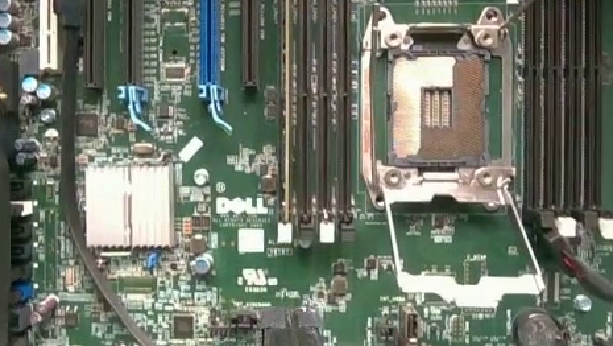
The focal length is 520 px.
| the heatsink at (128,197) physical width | 45 mm. |
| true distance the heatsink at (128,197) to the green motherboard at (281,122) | 88 mm. |
